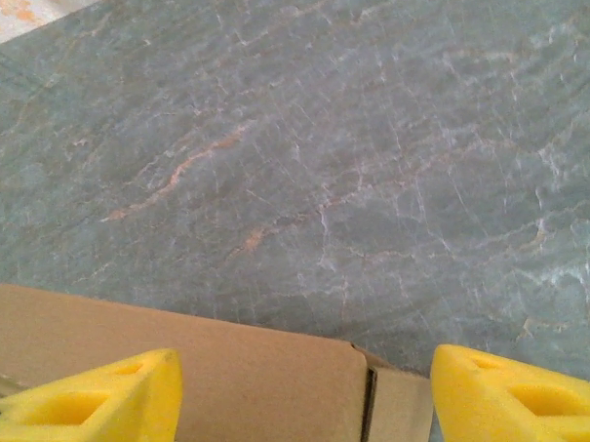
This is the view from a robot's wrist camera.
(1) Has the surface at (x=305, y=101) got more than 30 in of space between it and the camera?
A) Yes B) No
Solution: B) No
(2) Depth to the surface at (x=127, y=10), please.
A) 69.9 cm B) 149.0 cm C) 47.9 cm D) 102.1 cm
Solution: C) 47.9 cm
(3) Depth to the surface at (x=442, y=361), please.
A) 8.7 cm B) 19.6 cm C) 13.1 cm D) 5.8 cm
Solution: A) 8.7 cm
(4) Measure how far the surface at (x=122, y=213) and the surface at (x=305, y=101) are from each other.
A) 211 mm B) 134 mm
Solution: A) 211 mm
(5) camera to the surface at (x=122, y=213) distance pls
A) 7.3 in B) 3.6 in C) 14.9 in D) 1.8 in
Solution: C) 14.9 in
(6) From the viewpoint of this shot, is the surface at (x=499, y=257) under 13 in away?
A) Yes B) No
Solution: A) Yes
